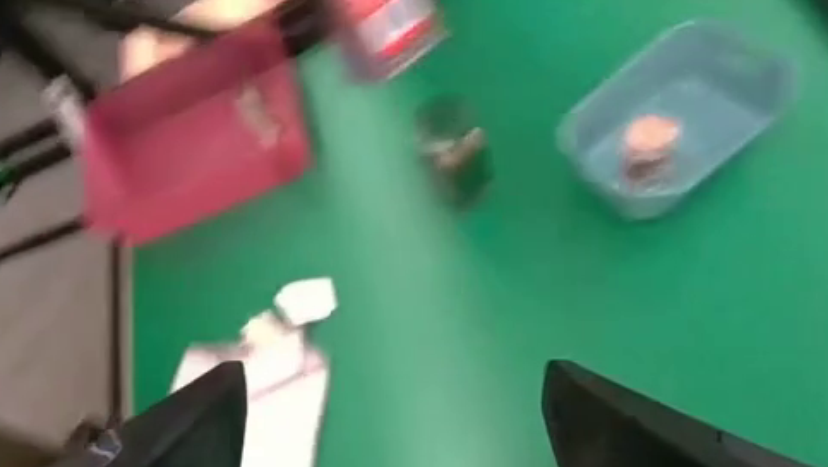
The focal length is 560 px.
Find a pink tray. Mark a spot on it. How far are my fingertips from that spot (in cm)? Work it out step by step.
Where the fingertips would meet: pixel (409, 391), depth ≈ 10.9 cm
Pink tray: pixel (196, 141), depth ≈ 66.2 cm
Forward = object depth − fingertip depth = 66.2 − 10.9 = 55.3 cm
Right of the fingertips ≈ -19.9 cm
Down from the fingertips ≈ -20.1 cm
Distance = √(forward² + right² + down²) = √(55.3² + (-19.9)² + (-20.1)²) = 62.1 cm
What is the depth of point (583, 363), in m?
0.436
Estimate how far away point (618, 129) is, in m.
0.487
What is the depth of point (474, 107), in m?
0.559
